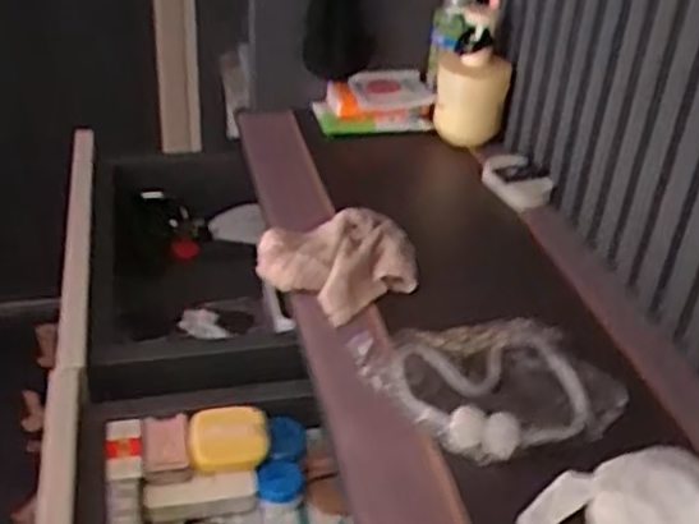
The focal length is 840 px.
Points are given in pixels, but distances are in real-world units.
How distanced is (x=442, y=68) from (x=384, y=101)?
75 mm

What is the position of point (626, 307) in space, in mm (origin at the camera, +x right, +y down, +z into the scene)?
(241, 39, 725)

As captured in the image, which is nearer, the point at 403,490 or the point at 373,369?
the point at 403,490

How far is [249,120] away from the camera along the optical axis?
95.8 cm

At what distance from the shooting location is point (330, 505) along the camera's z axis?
59.7 centimetres

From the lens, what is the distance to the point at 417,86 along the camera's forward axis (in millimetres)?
979

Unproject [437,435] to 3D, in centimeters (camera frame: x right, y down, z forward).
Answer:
(5.7, 11.1, 53.7)

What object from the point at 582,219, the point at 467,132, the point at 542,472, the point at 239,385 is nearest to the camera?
the point at 542,472

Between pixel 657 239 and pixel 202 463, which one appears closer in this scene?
pixel 202 463

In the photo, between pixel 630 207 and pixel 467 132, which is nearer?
pixel 630 207

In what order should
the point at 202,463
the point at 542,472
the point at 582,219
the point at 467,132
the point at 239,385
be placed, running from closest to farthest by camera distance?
the point at 542,472 < the point at 202,463 < the point at 239,385 < the point at 582,219 < the point at 467,132

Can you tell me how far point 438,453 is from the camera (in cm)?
53.1

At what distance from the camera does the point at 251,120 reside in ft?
3.174

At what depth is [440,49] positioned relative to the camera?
89.7 cm

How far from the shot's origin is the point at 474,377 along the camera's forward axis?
0.593 metres

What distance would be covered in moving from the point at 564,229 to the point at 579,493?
1.164ft

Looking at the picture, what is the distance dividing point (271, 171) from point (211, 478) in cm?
51.5

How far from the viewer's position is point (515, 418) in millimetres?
543

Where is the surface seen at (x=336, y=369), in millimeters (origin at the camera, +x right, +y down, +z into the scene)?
(-9, 80, 618)

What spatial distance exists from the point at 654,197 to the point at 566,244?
0.438ft

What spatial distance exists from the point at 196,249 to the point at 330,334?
1.256ft

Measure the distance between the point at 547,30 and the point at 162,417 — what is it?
524 mm

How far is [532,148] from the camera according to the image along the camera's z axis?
2.846ft
